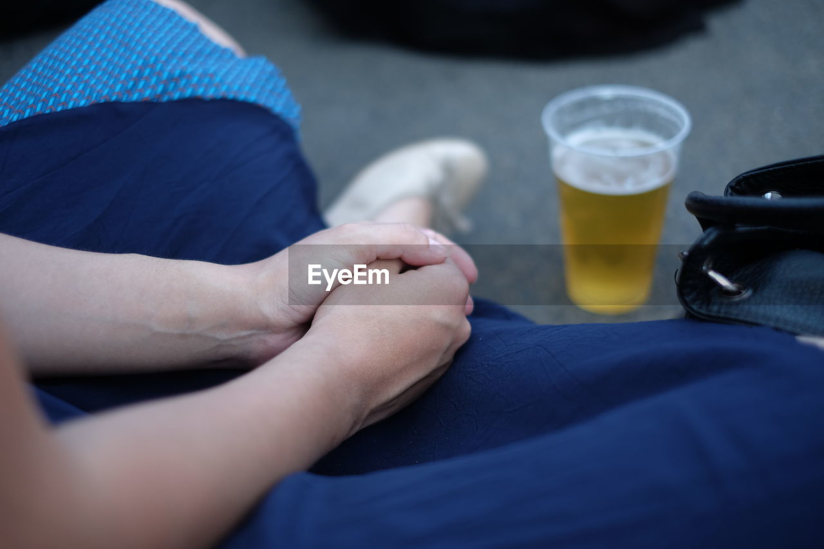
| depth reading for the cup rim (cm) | 64.4 |
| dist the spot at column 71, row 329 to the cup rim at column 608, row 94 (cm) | 39.4 |
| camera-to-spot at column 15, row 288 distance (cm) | 41.6 |
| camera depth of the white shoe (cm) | 64.4 |
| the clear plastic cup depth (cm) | 59.3 |
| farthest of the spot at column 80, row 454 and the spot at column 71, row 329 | spot at column 71, row 329 |
